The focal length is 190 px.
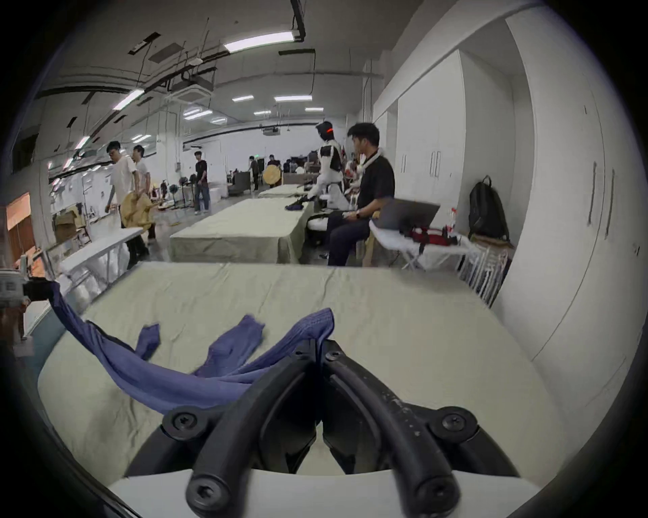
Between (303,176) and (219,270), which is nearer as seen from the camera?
(219,270)

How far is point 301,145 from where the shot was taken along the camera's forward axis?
6.201 metres

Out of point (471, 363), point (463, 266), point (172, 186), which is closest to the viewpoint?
point (471, 363)

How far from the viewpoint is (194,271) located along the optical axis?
839 millimetres

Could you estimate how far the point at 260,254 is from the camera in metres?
1.360

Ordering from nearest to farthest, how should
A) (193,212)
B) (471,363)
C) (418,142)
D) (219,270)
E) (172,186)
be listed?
(471,363), (219,270), (418,142), (193,212), (172,186)

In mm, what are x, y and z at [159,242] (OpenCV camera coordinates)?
(-2945, -302, 2568)

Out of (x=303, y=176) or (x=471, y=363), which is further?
(x=303, y=176)

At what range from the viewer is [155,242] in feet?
8.493

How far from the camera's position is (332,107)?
219.25 inches

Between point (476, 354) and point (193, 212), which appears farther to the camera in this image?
point (193, 212)

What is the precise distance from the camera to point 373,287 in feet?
2.595

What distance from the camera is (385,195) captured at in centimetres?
124.4

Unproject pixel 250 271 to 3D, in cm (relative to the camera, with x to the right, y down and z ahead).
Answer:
(-35.3, 5.6, 86.5)

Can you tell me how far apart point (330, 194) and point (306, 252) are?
73.7cm

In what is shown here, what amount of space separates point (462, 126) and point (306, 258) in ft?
6.333

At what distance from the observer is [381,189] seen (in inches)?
49.10

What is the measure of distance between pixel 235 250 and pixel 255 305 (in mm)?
853

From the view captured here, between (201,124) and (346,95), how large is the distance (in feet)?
18.622

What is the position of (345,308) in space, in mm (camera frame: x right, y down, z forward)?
(73, 175, 666)

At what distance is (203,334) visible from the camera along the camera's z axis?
1.658ft

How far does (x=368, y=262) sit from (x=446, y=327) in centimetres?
92.7

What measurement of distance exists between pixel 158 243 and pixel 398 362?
381.7 cm
